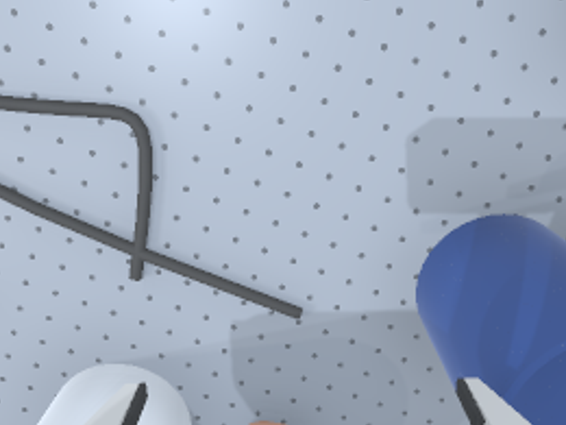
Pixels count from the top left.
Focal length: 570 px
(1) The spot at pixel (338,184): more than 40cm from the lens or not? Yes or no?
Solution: no
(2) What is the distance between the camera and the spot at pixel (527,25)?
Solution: 23.9cm
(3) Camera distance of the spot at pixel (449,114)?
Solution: 24.9cm
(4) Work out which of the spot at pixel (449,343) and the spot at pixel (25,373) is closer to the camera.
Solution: the spot at pixel (449,343)
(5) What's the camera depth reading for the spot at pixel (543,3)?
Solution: 23.7cm
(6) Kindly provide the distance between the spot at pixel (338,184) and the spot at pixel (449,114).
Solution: 5.6cm
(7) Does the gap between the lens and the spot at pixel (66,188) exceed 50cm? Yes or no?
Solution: no
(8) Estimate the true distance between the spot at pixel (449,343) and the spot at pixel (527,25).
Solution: 13.3cm
